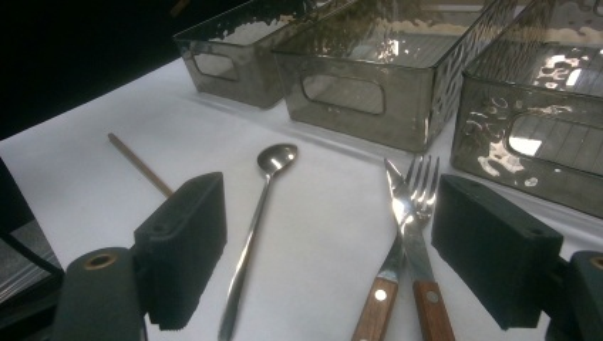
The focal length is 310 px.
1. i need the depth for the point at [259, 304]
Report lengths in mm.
186 millimeters
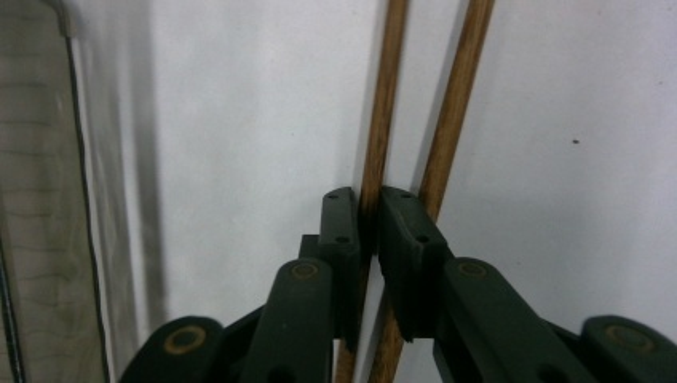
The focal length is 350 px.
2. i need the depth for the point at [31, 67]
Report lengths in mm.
91 millimeters
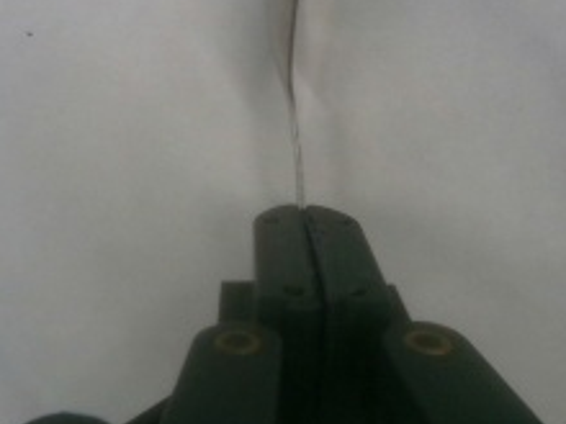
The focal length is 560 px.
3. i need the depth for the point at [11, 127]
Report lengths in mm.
120 millimeters
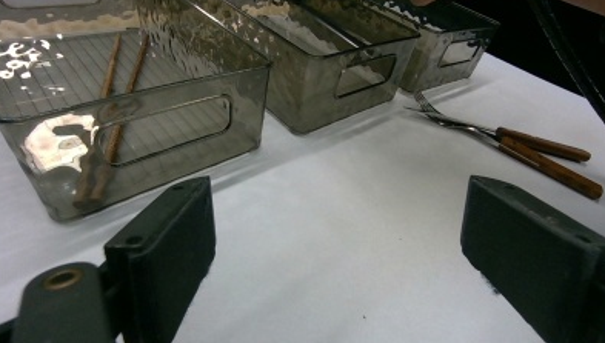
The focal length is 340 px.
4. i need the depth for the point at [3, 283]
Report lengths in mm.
172 millimeters
